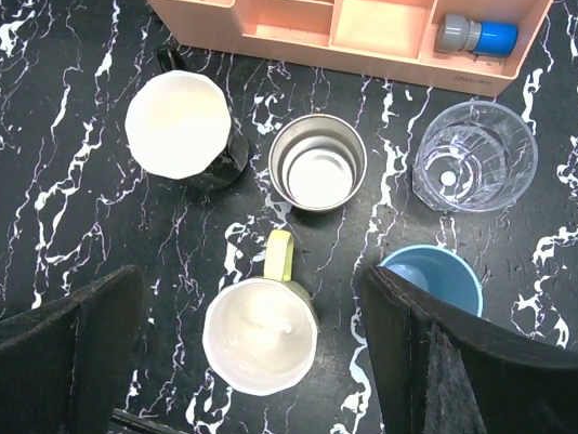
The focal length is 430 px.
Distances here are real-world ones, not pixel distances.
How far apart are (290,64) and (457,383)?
1.310 ft

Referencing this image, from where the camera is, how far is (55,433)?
0.278ft

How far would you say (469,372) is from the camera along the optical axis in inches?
2.91

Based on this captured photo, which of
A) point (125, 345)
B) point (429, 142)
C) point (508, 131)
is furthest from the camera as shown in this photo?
point (429, 142)

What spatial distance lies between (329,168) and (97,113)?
25.4 centimetres

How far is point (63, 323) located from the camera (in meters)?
0.089

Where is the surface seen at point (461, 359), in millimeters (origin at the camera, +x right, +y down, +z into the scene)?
(31, 26, 77)

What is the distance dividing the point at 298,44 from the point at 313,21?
0.029m

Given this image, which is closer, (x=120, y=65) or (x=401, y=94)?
(x=401, y=94)

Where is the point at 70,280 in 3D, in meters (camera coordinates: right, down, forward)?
(-0.229, 0.067, 0.436)

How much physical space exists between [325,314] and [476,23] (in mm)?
299

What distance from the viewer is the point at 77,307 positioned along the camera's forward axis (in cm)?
9.7

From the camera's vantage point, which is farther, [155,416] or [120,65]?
[120,65]

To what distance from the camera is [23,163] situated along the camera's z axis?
1.488ft

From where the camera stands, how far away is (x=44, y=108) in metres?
0.456

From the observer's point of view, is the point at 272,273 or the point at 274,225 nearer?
the point at 272,273

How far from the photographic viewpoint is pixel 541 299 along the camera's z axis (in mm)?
387

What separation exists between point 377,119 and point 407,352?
0.343 m

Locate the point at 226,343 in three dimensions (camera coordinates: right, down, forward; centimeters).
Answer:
(-4.7, 9.4, 31.4)

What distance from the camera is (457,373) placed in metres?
0.079

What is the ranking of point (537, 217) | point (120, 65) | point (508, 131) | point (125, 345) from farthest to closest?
point (120, 65) > point (537, 217) > point (508, 131) > point (125, 345)

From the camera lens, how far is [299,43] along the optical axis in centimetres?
38.9

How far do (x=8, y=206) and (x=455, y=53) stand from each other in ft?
1.599
